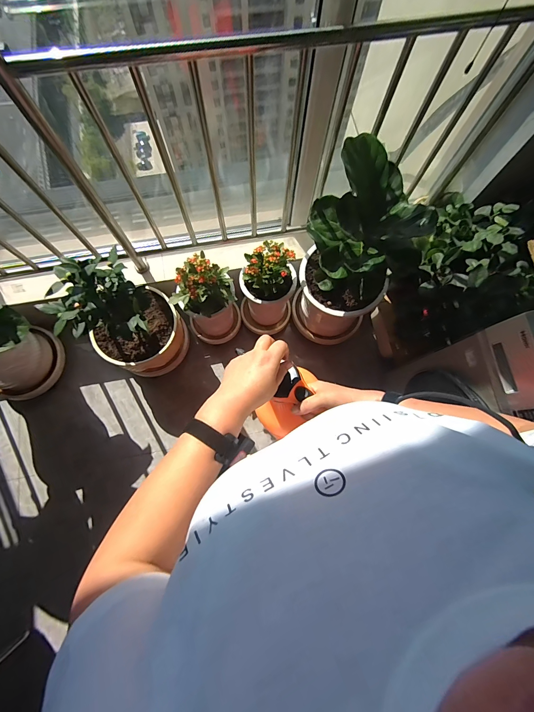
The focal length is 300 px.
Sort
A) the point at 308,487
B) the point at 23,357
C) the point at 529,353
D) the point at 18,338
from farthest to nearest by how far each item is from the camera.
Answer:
the point at 23,357 > the point at 18,338 > the point at 529,353 > the point at 308,487

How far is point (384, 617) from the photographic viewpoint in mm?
150

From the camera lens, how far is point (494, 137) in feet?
3.323

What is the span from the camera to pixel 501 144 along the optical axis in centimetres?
100.5

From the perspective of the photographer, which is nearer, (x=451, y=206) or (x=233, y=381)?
(x=233, y=381)

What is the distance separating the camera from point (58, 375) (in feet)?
4.657

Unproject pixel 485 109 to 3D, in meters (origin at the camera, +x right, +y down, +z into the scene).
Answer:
(0.739, -0.834, 1.028)

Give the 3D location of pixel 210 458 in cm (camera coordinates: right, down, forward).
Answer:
(-6.8, 12.3, 36.4)

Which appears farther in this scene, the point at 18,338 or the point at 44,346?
the point at 44,346

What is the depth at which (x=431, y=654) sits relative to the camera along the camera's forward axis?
0.134 metres

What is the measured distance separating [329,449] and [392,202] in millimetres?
958

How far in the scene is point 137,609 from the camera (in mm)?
224

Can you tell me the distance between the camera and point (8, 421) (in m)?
1.400

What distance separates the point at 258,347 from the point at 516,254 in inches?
39.17

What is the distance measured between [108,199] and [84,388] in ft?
2.764

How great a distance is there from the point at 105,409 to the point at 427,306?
1.433m

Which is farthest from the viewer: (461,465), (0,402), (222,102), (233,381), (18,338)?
(0,402)

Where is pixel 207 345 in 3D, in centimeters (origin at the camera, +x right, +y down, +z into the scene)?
(-29.5, -5.2, 151.5)

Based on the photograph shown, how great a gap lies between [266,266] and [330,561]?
0.980 metres

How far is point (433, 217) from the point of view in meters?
0.816

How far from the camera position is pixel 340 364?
60.17 inches

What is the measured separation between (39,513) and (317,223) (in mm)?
1631

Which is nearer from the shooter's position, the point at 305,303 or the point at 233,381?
the point at 233,381
